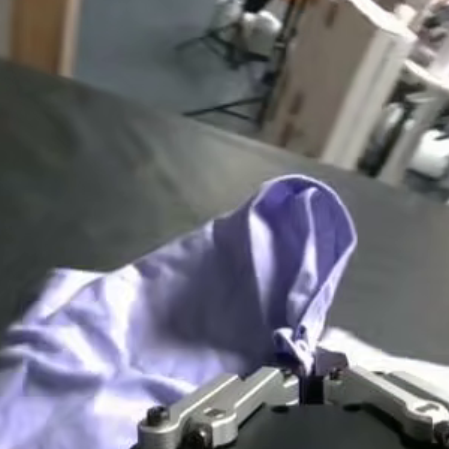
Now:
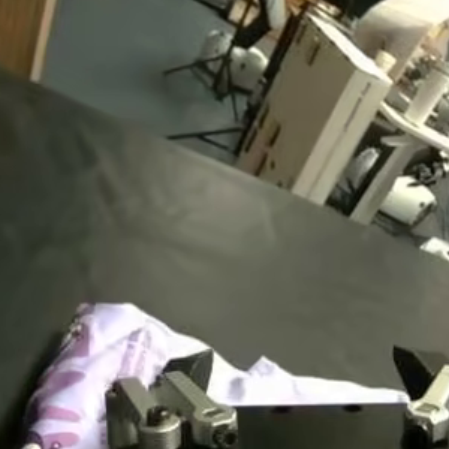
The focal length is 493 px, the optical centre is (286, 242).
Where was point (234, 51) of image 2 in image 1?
[245, 17]
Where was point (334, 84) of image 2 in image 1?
[356, 46]
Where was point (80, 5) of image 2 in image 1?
out of view
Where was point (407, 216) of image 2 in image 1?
[435, 170]
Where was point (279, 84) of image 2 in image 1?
[297, 50]
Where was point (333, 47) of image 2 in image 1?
[350, 6]
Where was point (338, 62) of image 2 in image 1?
[358, 22]
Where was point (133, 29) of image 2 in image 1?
[142, 5]
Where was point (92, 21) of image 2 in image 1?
[100, 2]
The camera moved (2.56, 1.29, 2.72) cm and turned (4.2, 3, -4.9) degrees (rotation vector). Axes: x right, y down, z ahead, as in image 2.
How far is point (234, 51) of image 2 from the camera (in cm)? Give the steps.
Match in image 1: (245, 17)
Lens distortion: small
Corrected for the turn = (245, 17) rotated by (-4.2, -3, 4.9) degrees = (238, 55)
Parallax in x = 238 - 234 = 4 px, too small to triangulate
Estimated depth ≈ 358.2 cm
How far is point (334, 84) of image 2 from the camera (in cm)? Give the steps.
Match in image 1: (356, 46)
Lens distortion: small
Corrected for the turn = (356, 46) rotated by (-4.2, -3, 4.9) degrees = (343, 93)
Parallax in x = 343 - 334 = 9 px, too small to triangulate
Estimated depth ≈ 134.6 cm
